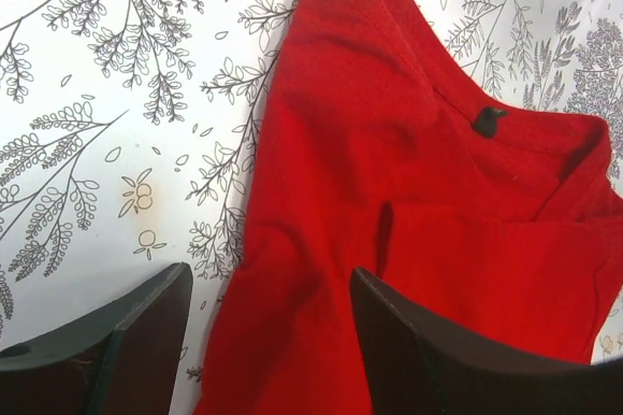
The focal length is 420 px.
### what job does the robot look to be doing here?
probably picking up or folding cloth

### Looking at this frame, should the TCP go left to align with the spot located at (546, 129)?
No

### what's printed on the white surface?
line-drawn leafy branches

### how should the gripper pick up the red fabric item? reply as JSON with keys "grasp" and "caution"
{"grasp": "pinch a raised fold or edge between the fingers", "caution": "close gently and lift slowly so it doesn't snag or grab the surface underneath"}

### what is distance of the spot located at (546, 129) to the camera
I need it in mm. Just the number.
239

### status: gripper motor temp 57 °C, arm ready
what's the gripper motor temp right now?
57 °C

